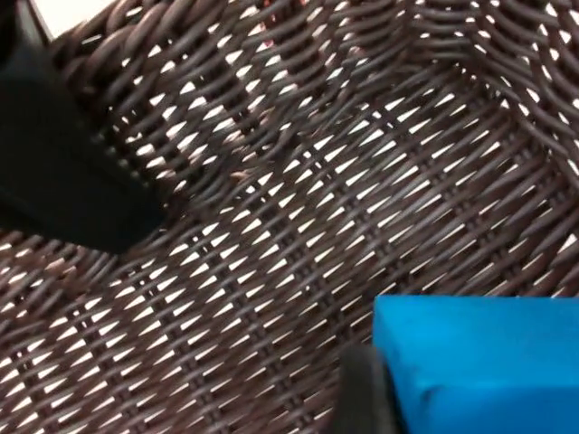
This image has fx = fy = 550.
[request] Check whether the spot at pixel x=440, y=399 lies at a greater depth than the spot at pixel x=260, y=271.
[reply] Nope.
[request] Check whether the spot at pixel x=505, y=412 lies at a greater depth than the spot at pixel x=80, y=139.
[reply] Nope.
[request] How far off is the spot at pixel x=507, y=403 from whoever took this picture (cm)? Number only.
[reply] 7.8
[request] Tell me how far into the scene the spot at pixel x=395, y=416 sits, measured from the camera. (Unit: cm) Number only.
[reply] 8.6
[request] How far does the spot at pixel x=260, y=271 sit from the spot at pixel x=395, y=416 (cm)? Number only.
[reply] 14.4
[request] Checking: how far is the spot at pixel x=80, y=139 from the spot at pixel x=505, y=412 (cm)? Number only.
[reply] 11.7
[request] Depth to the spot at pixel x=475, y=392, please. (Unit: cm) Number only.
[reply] 7.8
